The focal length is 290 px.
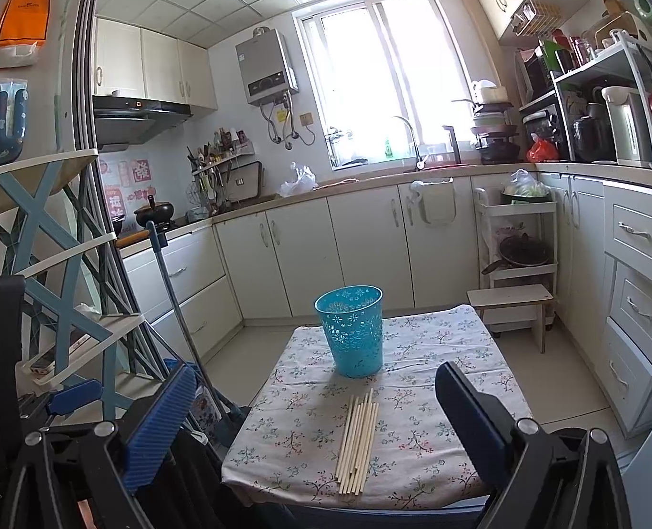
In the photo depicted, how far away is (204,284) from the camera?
1.62m

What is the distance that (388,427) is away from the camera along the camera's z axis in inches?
16.43

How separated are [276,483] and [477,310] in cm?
100.7

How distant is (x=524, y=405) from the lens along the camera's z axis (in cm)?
35.8

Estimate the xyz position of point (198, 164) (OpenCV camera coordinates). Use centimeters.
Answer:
(-100.1, -80.9, 208.1)

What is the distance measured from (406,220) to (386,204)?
0.13m

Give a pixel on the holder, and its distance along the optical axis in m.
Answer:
(352, 331), 0.532 m

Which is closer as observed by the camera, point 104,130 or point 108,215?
point 108,215

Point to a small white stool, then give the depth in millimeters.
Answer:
[511, 300], 1023 millimeters

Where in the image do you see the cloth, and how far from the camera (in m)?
(418, 424), 0.408 m

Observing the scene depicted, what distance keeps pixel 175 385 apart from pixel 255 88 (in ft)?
7.15

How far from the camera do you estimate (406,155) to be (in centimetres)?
186.7

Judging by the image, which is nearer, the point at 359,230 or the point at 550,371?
the point at 550,371

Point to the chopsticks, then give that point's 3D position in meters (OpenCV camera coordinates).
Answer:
[357, 443], at (0.052, 0.277, 0.394)

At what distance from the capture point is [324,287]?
169.1 cm

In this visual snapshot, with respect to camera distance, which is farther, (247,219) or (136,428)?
(247,219)

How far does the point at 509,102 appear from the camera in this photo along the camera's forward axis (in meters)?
1.29

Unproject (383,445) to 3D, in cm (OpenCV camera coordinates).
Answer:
(9.1, 27.4, 38.1)

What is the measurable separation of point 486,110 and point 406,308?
4.215 ft

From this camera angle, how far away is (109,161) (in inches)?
58.96

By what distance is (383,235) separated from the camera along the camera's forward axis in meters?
1.49
